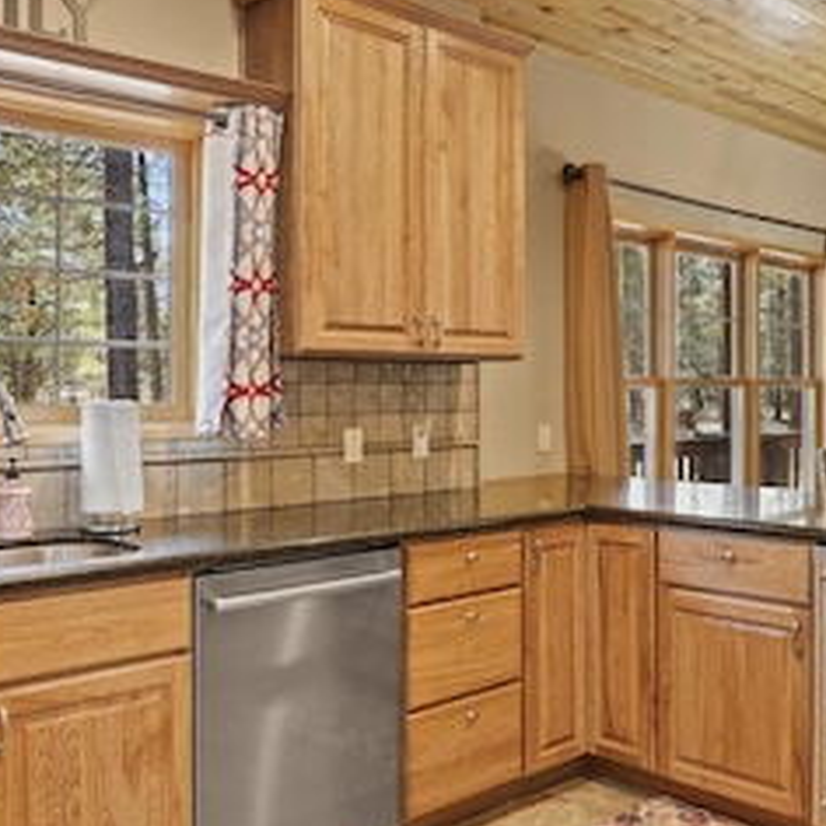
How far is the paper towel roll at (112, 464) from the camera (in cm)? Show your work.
Edges: (110, 398), (113, 528)
Real size ~ 32.8 cm
Size in pixels = sqrt((113 - 110)**2 + (528 - 398)**2) = 130 px
Focal length ~ 1120 px
Distance from the camera = focal length * real size / size in pixels = 1120 * 32.8 / 130 = 282.6 cm
